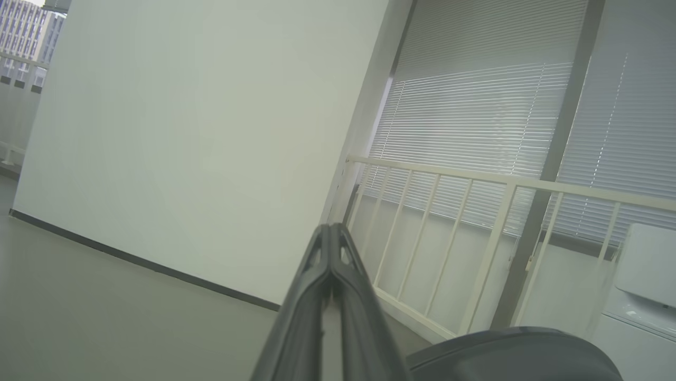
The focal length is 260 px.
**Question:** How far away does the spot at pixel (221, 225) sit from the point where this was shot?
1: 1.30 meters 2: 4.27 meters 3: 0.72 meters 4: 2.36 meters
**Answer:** 1: 1.30 meters

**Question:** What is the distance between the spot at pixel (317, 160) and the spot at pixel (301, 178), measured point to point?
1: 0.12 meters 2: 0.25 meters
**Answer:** 1: 0.12 meters

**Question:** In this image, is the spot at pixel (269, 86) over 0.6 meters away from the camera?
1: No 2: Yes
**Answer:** 2: Yes

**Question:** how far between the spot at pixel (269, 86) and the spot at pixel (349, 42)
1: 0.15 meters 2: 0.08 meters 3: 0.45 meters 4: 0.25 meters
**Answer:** 3: 0.45 meters

